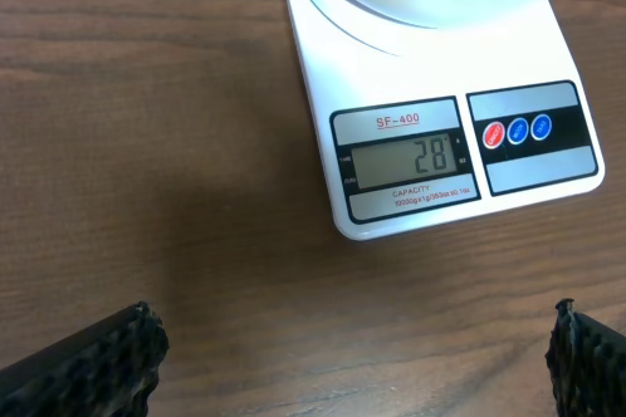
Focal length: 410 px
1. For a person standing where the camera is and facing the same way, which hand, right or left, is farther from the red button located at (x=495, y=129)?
Left.
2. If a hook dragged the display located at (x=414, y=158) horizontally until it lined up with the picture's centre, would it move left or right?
Left.
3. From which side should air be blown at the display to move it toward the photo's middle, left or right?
Right.
